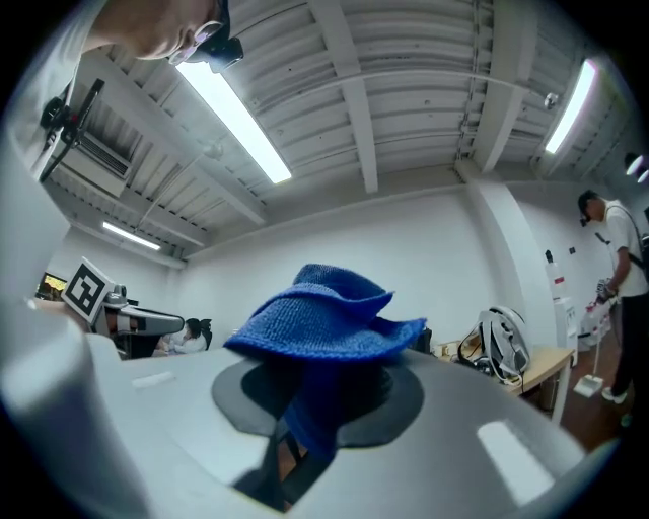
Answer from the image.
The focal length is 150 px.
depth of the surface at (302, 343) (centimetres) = 6.9
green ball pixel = not in this picture
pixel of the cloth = (325, 319)
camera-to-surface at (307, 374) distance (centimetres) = 7.9
